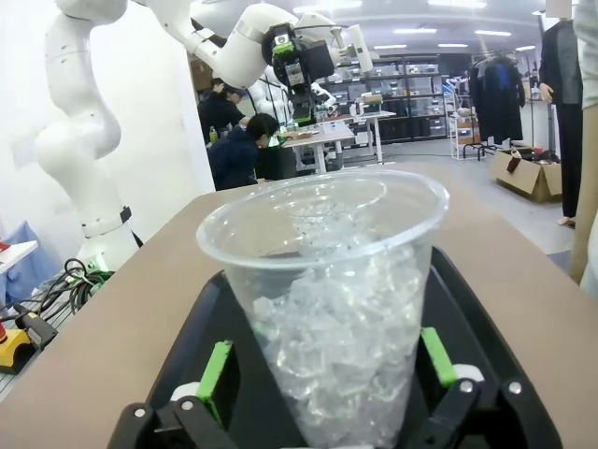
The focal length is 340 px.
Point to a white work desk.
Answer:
(322, 139)

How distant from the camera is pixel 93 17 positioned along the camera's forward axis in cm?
52.5

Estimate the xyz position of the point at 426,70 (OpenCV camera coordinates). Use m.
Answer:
(2.285, -2.795, 5.012)

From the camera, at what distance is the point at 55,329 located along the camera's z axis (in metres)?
0.53

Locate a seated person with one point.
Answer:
(245,151)

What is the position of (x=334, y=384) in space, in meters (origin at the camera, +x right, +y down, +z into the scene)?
(0.014, 0.050, 0.107)

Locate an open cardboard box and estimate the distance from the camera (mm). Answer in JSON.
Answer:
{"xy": [528, 172], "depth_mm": 2401}

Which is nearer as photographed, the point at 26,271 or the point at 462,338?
the point at 462,338

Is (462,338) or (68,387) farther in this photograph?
(68,387)

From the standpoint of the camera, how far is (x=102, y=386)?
0.25 m

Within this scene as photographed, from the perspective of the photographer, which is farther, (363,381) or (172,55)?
(172,55)

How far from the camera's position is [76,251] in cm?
202.4

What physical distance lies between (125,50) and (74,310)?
4.954ft

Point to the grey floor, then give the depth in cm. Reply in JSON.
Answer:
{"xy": [533, 220], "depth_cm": 214.3}

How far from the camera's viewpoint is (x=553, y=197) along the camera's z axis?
2.32 meters

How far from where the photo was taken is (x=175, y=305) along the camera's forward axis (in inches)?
14.12

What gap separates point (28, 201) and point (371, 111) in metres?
3.89

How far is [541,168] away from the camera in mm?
2241

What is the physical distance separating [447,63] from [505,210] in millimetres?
3900

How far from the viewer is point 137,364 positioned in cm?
27.0

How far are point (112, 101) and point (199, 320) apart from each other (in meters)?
1.77
